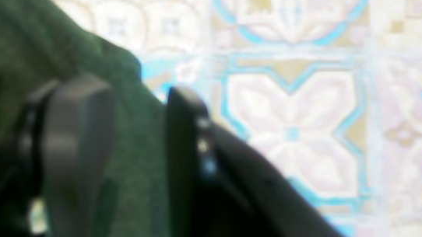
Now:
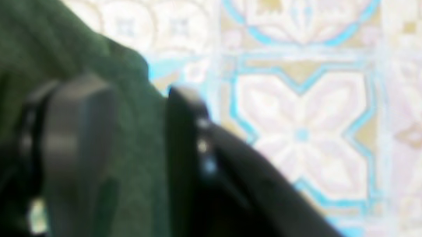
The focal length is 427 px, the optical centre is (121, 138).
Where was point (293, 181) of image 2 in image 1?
[287, 180]
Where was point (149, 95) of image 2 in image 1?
[143, 96]
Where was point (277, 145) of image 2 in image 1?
[269, 144]
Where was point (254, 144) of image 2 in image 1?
[248, 143]
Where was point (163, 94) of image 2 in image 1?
[158, 94]
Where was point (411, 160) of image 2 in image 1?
[400, 158]
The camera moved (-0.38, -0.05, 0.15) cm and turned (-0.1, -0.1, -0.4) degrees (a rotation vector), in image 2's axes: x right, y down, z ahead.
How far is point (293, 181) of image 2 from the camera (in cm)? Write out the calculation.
Same point in image 1: (287, 180)
Lens distortion: small
Corrected for the turn = (287, 180) rotated by (0.1, 0.1, 0.4) degrees = (288, 180)
Parallax in x = 288 - 293 = -5 px, too small to triangulate
Depth by eye ≈ 21.1 cm
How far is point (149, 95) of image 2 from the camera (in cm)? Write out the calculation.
Same point in image 1: (143, 96)
Lens distortion: small
Corrected for the turn = (143, 96) rotated by (0.1, 0.1, 0.4) degrees = (144, 95)
Parallax in x = 144 - 149 = -5 px, too small to triangulate
Depth by eye ≈ 21.3 cm
